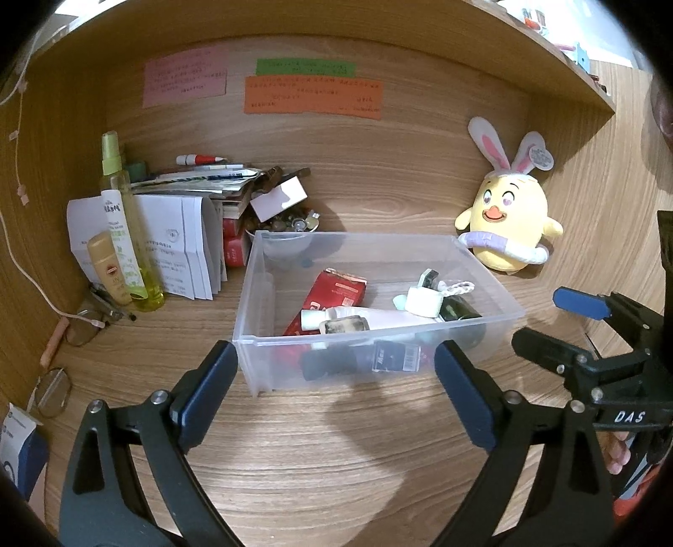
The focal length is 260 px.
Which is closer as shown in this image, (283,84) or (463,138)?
(283,84)

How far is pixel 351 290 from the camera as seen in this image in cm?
28.6

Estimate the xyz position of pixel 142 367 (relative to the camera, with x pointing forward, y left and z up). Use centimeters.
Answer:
(19.8, 20.0, -9.8)

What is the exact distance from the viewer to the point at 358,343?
0.579 ft

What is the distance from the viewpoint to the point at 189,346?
23.2cm

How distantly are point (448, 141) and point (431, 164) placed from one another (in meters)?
0.055

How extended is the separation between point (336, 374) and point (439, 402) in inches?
4.00

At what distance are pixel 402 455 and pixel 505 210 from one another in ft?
1.219

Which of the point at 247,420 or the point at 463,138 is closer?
the point at 247,420

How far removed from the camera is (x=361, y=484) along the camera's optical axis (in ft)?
0.462

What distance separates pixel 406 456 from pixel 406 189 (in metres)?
0.400

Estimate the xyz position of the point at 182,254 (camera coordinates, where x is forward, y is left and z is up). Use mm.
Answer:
(254, 173, 20)

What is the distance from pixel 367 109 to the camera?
342mm

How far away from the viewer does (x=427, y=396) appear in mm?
209

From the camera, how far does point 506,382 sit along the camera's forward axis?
215mm

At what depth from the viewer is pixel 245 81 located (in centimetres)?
28.7

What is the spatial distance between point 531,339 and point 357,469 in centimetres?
15.0

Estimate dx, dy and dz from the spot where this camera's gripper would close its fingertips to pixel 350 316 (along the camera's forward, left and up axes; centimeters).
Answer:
(12.7, -1.4, -1.0)

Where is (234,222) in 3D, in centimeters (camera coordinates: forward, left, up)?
(30.2, 12.8, 6.2)

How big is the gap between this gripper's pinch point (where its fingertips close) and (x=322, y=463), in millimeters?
112

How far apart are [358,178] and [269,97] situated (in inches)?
7.71

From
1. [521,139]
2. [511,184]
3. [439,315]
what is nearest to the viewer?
[439,315]

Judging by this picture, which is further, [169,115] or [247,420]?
[169,115]

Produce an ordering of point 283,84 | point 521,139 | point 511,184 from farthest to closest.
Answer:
point 521,139 > point 511,184 > point 283,84

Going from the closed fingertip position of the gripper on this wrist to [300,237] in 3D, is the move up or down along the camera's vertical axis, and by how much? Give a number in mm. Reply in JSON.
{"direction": "up", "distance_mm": 75}

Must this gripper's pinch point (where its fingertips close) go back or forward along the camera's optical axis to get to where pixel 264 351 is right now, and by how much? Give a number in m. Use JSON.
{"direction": "forward", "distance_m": 0.034}

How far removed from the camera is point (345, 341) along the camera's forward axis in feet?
0.564
